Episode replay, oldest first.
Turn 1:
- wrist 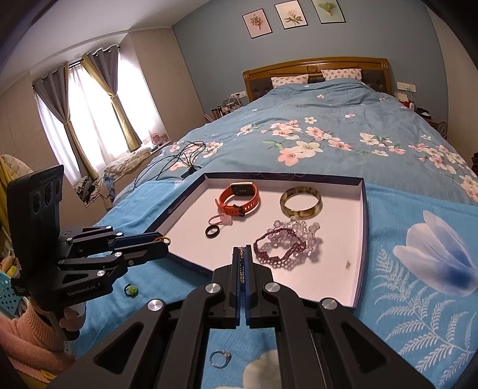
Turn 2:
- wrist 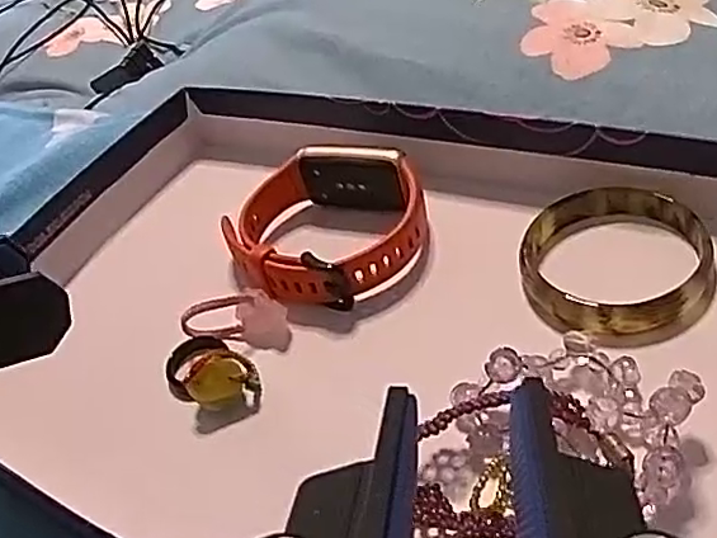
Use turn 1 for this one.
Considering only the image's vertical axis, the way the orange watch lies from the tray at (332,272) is up.
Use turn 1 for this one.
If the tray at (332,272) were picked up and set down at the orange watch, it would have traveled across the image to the left.
